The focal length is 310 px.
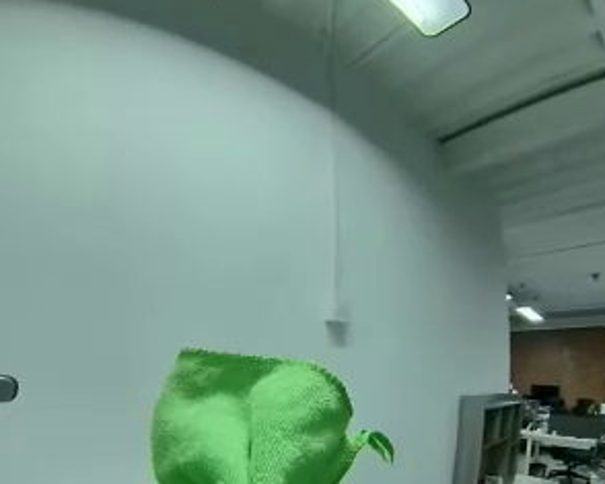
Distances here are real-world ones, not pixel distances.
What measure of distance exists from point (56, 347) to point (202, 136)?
0.71 metres

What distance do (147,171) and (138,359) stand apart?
1.619ft

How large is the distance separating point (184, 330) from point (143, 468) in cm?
36.0

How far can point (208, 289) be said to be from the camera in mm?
798

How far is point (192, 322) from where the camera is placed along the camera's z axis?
2.426ft

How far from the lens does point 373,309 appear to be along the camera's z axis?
120.2cm

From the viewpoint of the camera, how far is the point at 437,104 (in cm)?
186.9

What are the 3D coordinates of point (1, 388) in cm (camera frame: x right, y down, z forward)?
(-27.7, 11.2, 18.4)

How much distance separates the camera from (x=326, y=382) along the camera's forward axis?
0.12m

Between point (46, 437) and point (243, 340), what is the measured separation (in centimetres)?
55.3

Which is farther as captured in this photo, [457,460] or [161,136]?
[457,460]

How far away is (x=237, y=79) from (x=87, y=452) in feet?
4.08

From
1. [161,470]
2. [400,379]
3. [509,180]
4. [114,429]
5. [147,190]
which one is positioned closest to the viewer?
[161,470]

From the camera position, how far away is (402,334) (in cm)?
128.8

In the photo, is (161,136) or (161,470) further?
(161,136)

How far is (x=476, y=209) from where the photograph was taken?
2298mm

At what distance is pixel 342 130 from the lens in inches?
55.74

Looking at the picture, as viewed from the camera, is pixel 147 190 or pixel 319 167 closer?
pixel 147 190

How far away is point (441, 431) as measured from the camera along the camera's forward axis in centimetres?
133.4

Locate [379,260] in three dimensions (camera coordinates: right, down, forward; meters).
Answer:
(0.319, 0.069, 1.312)

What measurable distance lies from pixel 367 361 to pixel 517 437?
5.679 feet

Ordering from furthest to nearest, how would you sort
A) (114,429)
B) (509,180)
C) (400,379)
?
(509,180), (400,379), (114,429)

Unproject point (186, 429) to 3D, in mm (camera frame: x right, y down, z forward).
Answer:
(-45, 70, 99)
